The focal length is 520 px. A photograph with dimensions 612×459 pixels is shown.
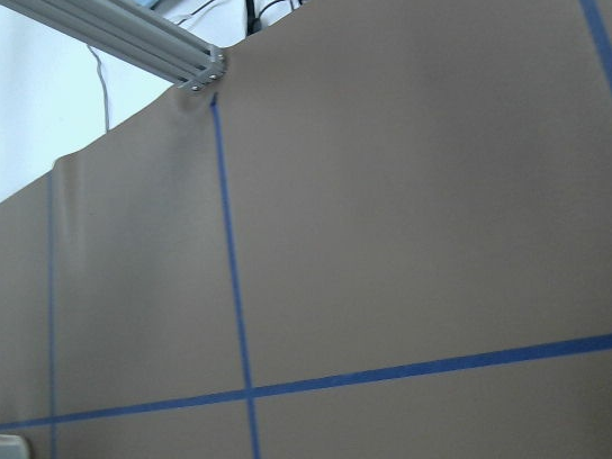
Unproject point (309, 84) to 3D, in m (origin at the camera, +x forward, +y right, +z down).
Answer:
(0.548, 0.004, -0.153)

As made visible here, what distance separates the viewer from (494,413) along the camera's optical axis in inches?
15.43

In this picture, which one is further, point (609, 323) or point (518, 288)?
point (518, 288)

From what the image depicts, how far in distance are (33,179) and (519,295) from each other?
3.502 ft

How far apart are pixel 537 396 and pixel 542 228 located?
0.122m

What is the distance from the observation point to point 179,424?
0.597 metres

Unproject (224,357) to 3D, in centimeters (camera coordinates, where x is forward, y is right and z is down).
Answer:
(56.9, -8.9, 13.9)

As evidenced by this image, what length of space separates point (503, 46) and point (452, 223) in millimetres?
151

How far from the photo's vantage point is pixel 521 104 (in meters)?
0.412

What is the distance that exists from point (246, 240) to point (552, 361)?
325 millimetres

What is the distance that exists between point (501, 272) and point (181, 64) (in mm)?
420

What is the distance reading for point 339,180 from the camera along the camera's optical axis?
50.8 centimetres

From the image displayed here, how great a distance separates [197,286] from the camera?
612 millimetres

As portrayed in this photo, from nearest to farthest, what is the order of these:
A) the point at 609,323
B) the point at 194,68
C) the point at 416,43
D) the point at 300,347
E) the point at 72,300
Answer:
the point at 609,323 → the point at 416,43 → the point at 300,347 → the point at 194,68 → the point at 72,300

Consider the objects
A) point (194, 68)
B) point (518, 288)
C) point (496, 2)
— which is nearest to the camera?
point (518, 288)

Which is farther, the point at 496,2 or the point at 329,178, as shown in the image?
the point at 329,178

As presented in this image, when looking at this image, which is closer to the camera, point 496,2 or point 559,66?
point 559,66

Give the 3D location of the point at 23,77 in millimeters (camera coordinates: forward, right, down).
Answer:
(1239, -678, -366)

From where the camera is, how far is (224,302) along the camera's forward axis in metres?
0.581

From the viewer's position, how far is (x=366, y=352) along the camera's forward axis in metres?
0.464

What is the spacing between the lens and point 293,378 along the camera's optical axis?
509 millimetres

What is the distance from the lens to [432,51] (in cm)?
46.6

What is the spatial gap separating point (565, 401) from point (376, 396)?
0.151 meters
